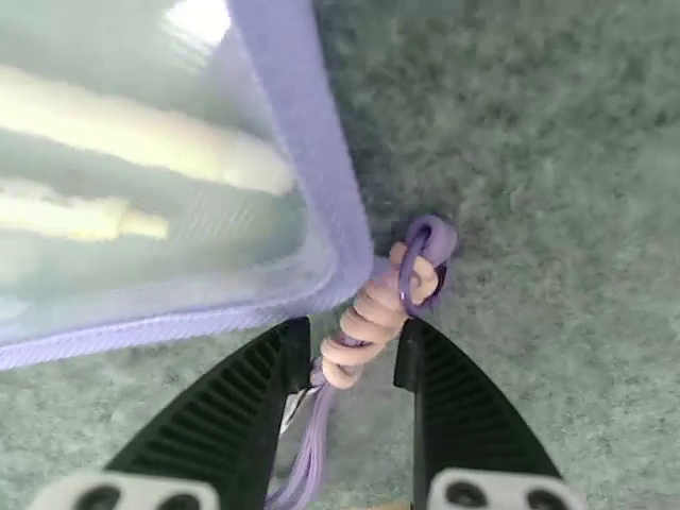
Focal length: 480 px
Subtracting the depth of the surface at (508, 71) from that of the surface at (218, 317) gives 0.030m.
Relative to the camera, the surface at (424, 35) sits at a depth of 0.105m.
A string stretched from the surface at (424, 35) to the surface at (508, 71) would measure 0.021m.
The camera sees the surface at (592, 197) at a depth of 0.124m.
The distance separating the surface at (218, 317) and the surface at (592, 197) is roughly 0.107m.
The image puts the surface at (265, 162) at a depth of 0.120m.
